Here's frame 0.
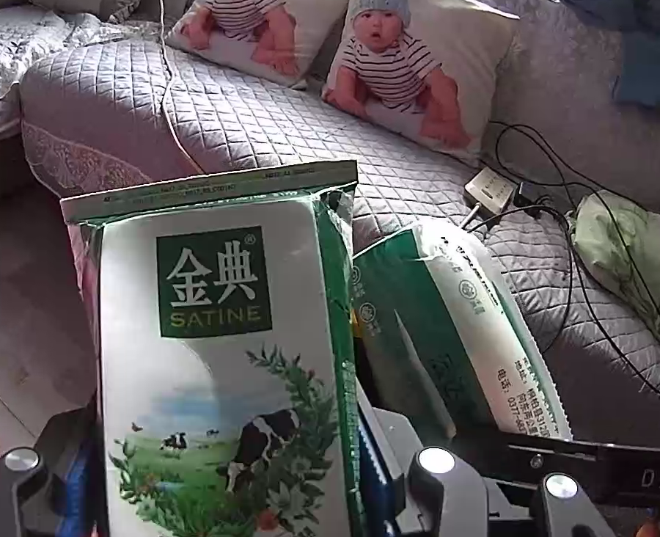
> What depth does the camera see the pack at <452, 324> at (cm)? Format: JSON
{"value_cm": 17.3}
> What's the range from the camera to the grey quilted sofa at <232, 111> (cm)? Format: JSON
{"value_cm": 76.0}
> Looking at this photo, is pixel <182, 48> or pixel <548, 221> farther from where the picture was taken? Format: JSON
{"value": "pixel <182, 48>"}
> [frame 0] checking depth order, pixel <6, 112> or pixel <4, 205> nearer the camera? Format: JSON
{"value": "pixel <6, 112>"}
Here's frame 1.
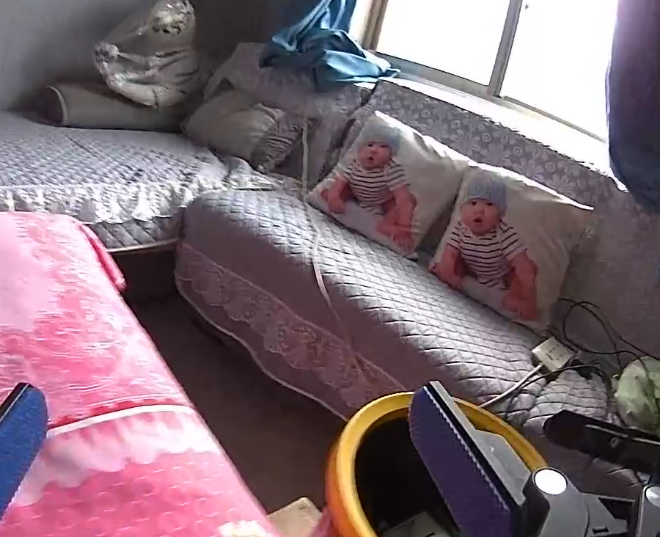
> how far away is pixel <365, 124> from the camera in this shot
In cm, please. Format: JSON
{"value_cm": 147.9}
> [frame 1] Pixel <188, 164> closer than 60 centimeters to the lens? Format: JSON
{"value": false}
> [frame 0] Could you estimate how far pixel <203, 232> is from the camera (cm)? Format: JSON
{"value_cm": 9.6}
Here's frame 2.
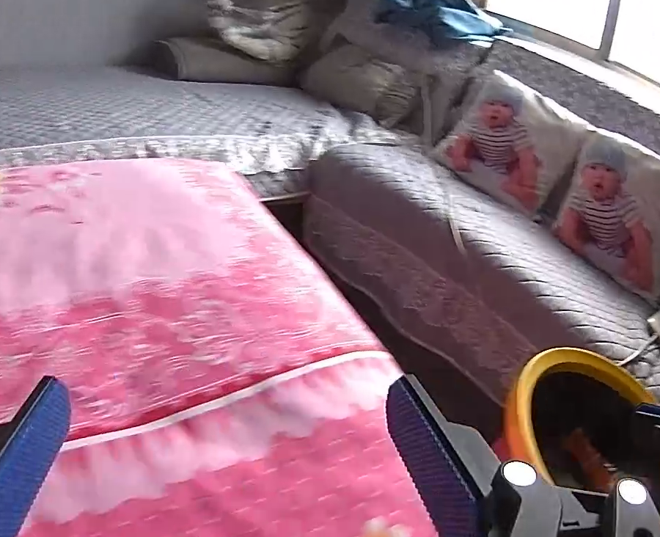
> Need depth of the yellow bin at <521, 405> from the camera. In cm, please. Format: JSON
{"value_cm": 38.5}
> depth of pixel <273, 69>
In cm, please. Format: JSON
{"value_cm": 176.5}
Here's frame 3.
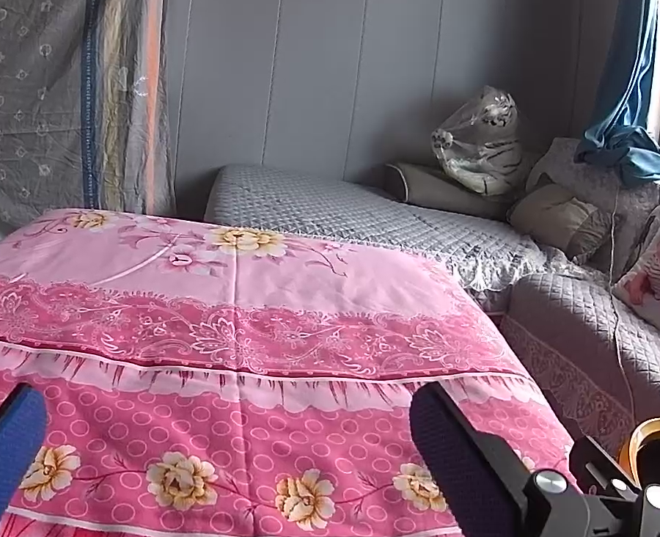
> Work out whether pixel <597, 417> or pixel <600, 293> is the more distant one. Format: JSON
{"value": "pixel <600, 293>"}
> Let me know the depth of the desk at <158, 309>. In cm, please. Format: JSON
{"value_cm": 45.6}
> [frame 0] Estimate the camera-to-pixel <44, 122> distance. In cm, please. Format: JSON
{"value_cm": 77.4}
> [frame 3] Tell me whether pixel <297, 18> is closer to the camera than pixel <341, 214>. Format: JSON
{"value": false}
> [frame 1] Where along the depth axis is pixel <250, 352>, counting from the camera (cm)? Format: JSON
{"value_cm": 108.6}
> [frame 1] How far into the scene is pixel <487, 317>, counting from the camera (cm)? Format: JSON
{"value_cm": 108.1}
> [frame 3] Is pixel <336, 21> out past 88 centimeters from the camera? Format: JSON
{"value": true}
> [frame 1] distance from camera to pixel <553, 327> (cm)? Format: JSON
{"value_cm": 120.2}
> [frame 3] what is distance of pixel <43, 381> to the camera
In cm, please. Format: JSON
{"value_cm": 29.8}
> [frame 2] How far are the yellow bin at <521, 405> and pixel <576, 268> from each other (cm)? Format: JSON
{"value_cm": 74.7}
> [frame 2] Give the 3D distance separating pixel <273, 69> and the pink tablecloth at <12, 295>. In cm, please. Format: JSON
{"value_cm": 171.1}
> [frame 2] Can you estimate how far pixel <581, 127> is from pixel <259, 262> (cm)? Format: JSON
{"value_cm": 121.9}
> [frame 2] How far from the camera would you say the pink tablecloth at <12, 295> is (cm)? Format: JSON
{"value_cm": 28.8}
